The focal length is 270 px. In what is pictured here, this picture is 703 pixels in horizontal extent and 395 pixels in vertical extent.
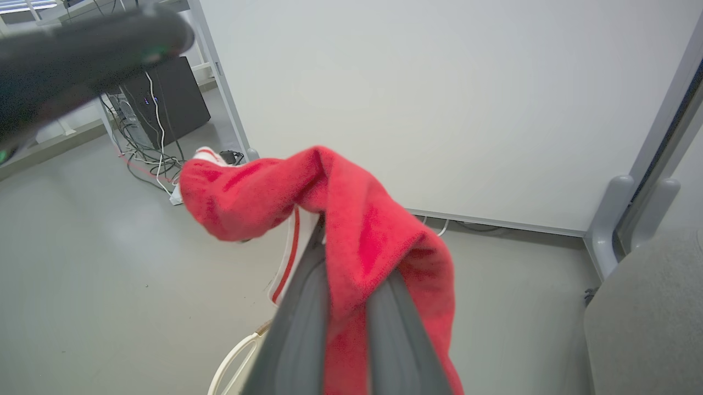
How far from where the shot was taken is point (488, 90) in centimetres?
53.1

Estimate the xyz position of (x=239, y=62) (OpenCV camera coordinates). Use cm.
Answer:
(-29.0, -35.5, 70.4)

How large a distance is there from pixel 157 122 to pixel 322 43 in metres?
1.484

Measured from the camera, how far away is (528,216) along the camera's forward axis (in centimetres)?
65.9

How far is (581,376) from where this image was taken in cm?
46.2

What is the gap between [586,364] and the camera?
47.5 cm

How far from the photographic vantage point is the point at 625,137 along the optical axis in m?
0.486

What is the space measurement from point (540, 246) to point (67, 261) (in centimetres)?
155.4

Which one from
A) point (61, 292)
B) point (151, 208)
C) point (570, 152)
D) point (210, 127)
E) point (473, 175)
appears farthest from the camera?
point (210, 127)

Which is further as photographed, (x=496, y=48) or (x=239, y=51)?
(x=239, y=51)

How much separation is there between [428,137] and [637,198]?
1.528 ft

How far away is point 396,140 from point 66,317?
1.051 m

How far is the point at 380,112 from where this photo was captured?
0.642 m

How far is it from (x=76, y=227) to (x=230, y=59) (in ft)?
3.501

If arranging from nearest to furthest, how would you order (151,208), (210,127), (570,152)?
1. (570,152)
2. (151,208)
3. (210,127)

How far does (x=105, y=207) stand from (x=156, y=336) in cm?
90.2

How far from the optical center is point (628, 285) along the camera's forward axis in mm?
340

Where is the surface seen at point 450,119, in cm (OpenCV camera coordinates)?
(22.5, -17.0, 59.1)

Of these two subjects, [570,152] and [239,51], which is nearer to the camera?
[570,152]

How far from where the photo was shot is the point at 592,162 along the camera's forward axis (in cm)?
53.5

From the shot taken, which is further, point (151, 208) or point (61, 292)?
point (151, 208)

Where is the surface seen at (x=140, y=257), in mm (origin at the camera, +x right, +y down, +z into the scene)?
(-700, 208, 886)

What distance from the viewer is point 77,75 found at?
0.076 meters
